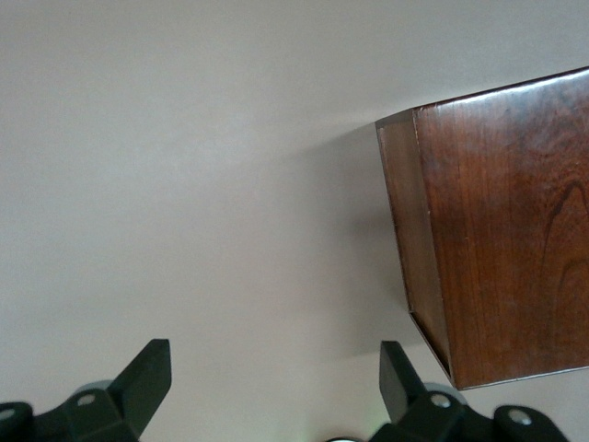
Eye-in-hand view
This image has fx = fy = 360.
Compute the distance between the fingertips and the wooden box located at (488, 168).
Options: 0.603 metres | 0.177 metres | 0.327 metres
0.327 metres

